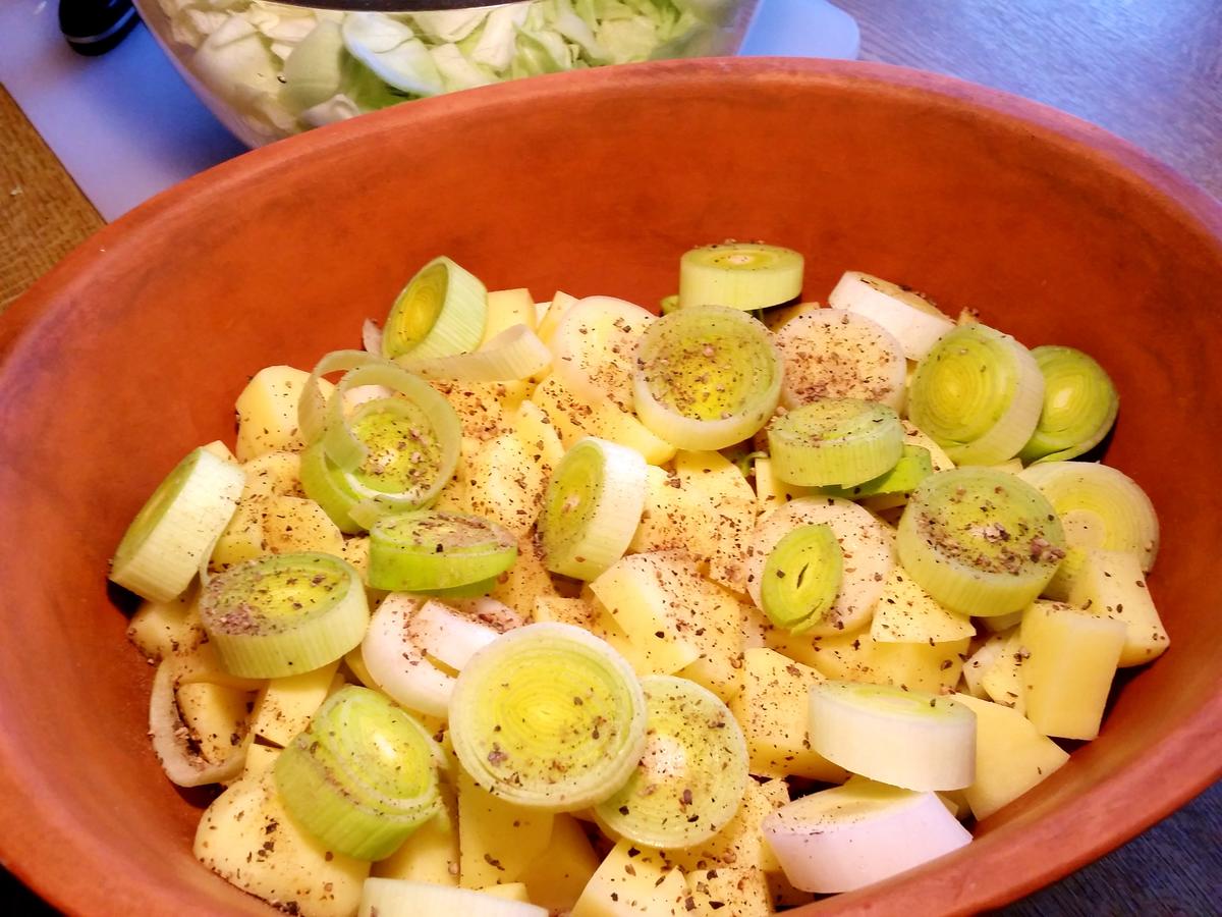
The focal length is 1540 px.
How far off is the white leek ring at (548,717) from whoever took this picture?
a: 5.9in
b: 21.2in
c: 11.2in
c
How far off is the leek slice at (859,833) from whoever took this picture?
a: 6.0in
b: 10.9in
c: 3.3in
b
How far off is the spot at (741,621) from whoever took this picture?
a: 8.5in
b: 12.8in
b
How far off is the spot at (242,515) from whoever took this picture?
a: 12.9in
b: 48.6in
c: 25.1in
a
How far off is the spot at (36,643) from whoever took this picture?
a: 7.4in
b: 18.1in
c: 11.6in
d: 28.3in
c
